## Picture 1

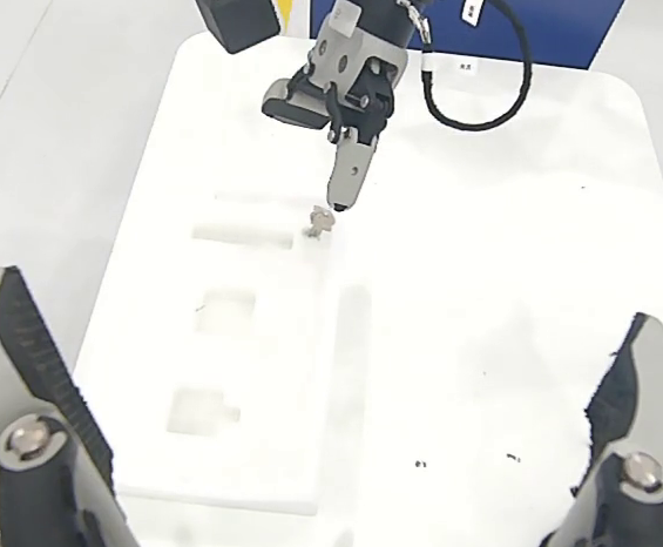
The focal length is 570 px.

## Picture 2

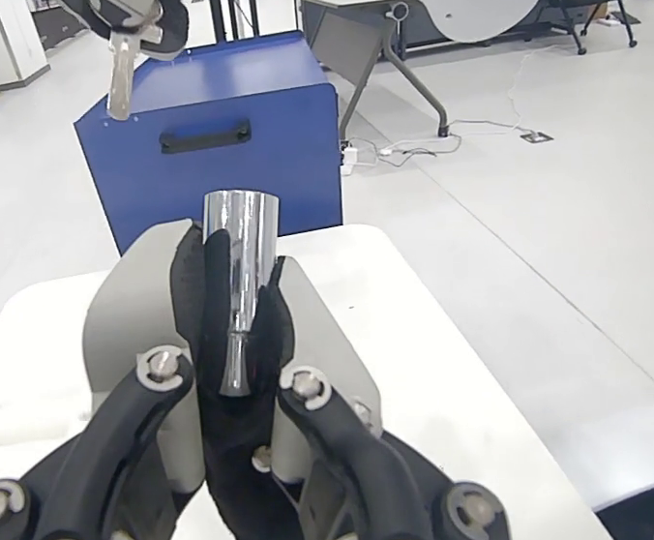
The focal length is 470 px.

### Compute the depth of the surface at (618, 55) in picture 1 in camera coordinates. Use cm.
Approximately 175.7 cm.

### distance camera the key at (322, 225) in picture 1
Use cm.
Maybe 54.6 cm.

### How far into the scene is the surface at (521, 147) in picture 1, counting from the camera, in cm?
About 66.6 cm.

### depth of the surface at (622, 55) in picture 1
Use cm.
Maybe 175.7 cm.

